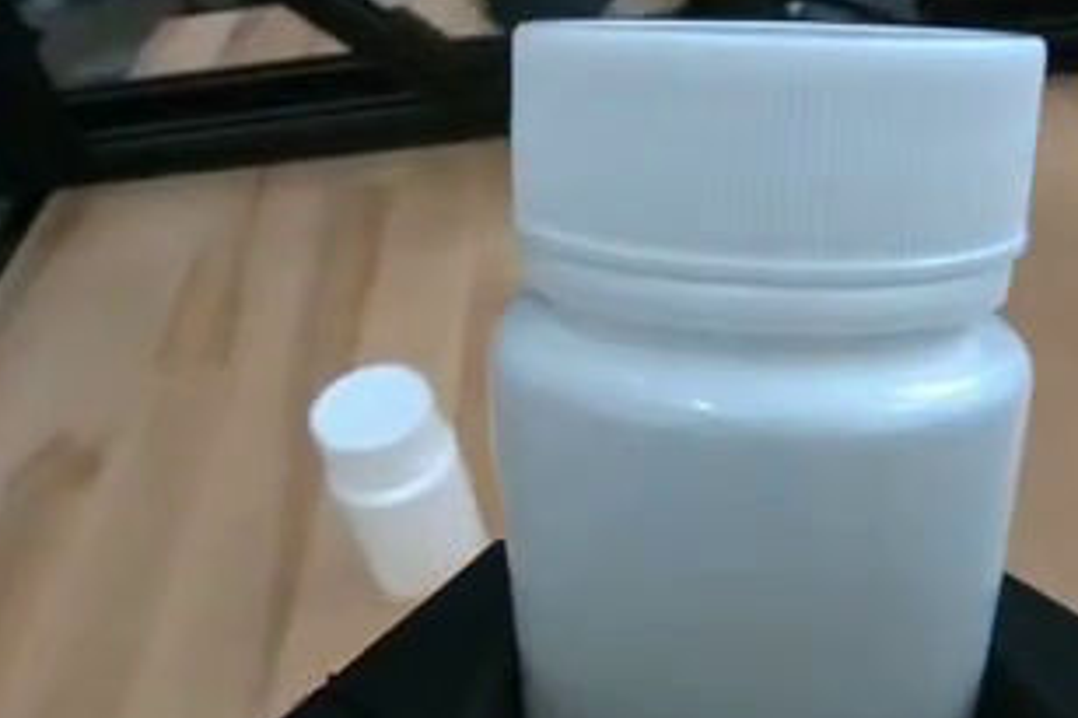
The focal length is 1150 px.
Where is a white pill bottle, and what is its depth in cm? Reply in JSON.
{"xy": [771, 499], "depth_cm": 6.5}
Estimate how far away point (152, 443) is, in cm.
43.5
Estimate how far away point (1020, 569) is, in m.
0.35
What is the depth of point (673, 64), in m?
0.06
